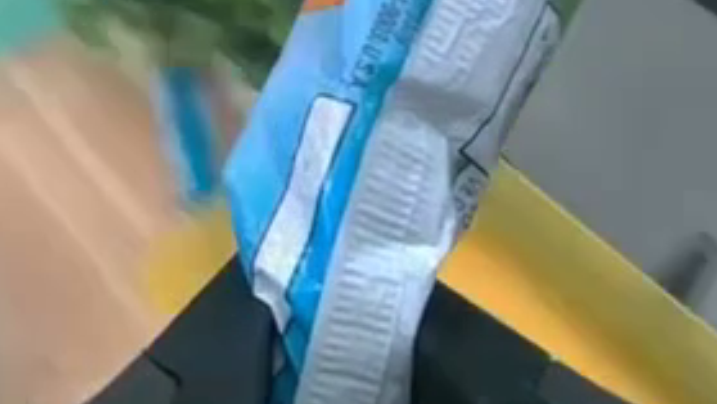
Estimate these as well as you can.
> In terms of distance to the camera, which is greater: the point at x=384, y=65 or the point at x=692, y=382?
It's the point at x=692, y=382.
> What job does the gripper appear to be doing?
Gripping or moving a packet
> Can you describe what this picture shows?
A close-up of a crinkled blue and white packet between dark gripper fingers, with a yellow-edged grey surface, a wood-like surface and some blurry greenery behind it.
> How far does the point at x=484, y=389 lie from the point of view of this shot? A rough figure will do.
72 mm from the camera.
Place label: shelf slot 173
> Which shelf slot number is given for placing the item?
173
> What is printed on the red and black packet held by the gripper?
The packet is blue and white, with small blurry print.
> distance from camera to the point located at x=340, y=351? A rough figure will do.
Maybe 80 mm.
